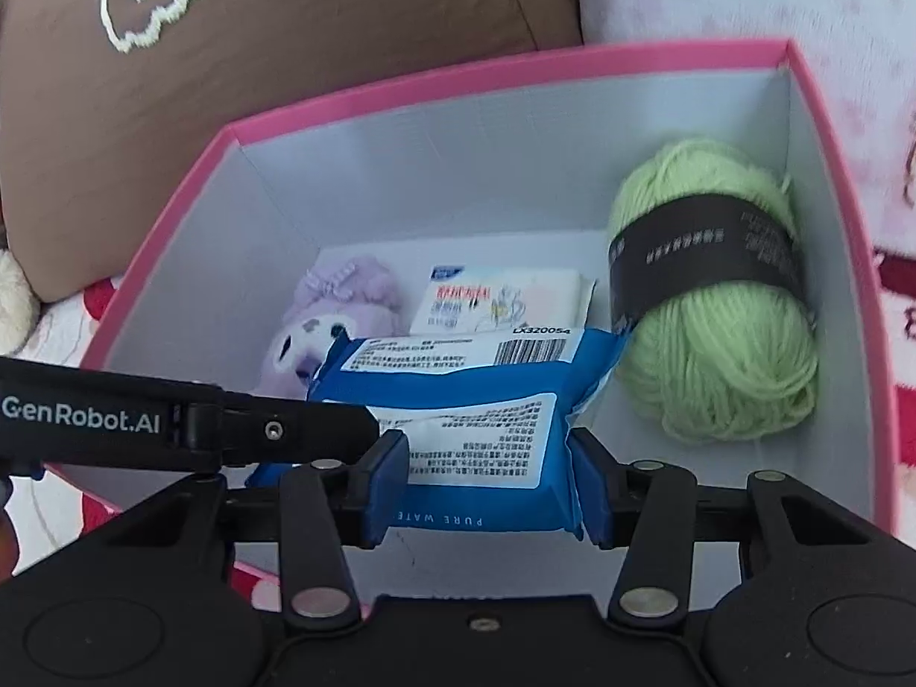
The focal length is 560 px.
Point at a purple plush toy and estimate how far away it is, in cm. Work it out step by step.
Pixel: (349, 296)
Opposite edges: (262, 365), (391, 275)
Apparent size = √((391 − 262)² + (365 − 275)²) = 157 px
True size ≈ 8.0 cm
Distance = focal length × true size / apparent size = 560 × 8.0 / 157 = 28.5 cm
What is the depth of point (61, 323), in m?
0.448
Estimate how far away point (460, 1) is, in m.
0.214
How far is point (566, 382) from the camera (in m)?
0.147
